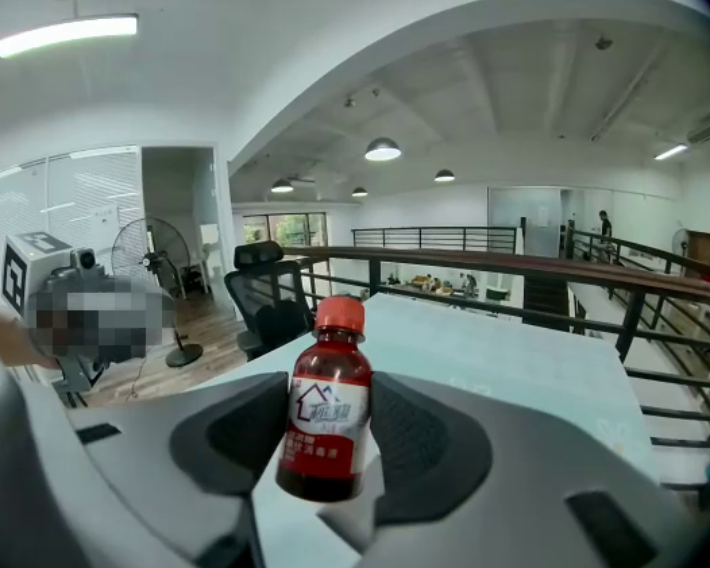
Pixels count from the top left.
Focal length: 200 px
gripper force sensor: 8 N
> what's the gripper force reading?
8 N
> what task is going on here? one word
Grasping
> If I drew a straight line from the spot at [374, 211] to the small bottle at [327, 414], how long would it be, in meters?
about 7.24 meters
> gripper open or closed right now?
Closed on an object
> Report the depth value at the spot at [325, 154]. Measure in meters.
about 4.87 meters
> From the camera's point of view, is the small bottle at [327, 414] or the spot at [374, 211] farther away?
the spot at [374, 211]
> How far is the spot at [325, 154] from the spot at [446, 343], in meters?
about 5.72 meters
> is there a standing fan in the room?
Yes, there's a standing fan on the left.
